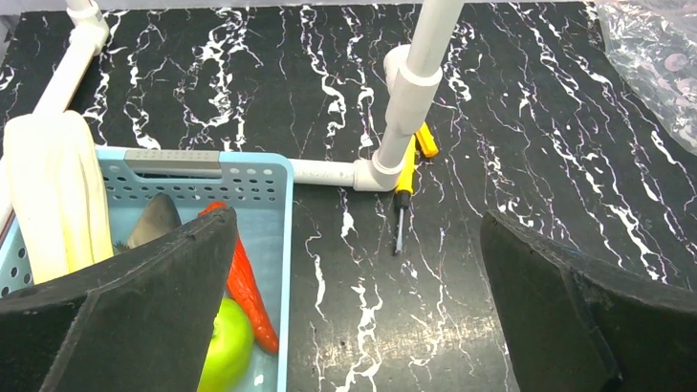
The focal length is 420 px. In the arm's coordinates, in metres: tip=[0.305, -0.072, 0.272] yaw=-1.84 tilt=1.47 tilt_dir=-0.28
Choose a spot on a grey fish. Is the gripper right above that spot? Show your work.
Grey fish: at (158, 221)
Going straight down, the gripper lands at: (326, 352)
Gap right in the picture: about -0.154 m
Gap up in the picture: about 0.096 m
Picture right, in the arm's axes = (cos(yaw), sin(yaw)) = (cos(-1.84), sin(-1.84)) = (-0.266, -0.964)
Picture up, in the arm's axes = (-sin(yaw), cos(yaw)) = (0.964, -0.266)
Move = gap right * picture right + gap up * picture up = -0.154 * (-0.266, -0.964) + 0.096 * (0.964, -0.266) = (0.134, 0.123) m
Target = tip + move = (0.305, -0.072) + (0.134, 0.123) = (0.439, 0.051) m
Length of the move = sqrt(0.134^2 + 0.123^2) = 0.182 m
Lined up (within 0.02 m)? 0.182 >= 0.02, so no
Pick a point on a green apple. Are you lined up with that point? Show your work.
Green apple: at (228, 350)
Going straight down, the gripper lands at: (326, 352)
Gap right in the picture: about -0.072 m
Gap up in the picture: about -0.011 m
Picture right, in the arm's axes = (cos(yaw), sin(yaw)) = (cos(-1.84), sin(-1.84)) = (-0.266, -0.964)
Picture up, in the arm's axes = (-sin(yaw), cos(yaw)) = (0.964, -0.266)
Move = gap right * picture right + gap up * picture up = -0.072 * (-0.266, -0.964) + (-0.011) * (0.964, -0.266) = (0.009, 0.072) m
Target = tip + move = (0.305, -0.072) + (0.009, 0.072) = (0.314, 0.000) m
Length of the move = sqrt(0.009^2 + 0.072^2) = 0.073 m
Lined up (within 0.02 m)? 0.073 >= 0.02, so no
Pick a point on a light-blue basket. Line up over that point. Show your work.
Light-blue basket: at (245, 180)
Going straight down, the gripper lands at: (326, 352)
Gap right in the picture: about -0.083 m
Gap up in the picture: about 0.136 m
Picture right, in the arm's axes = (cos(yaw), sin(yaw)) = (cos(-1.84), sin(-1.84)) = (-0.266, -0.964)
Picture up, in the arm's axes = (-sin(yaw), cos(yaw)) = (0.964, -0.266)
Move = gap right * picture right + gap up * picture up = -0.083 * (-0.266, -0.964) + 0.136 * (0.964, -0.266) = (0.153, 0.044) m
Target = tip + move = (0.305, -0.072) + (0.153, 0.044) = (0.458, -0.028) m
Length of the move = sqrt(0.153^2 + 0.044^2) = 0.159 m
Lined up to begin with (within 0.02 m)? 0.159 >= 0.02, so no
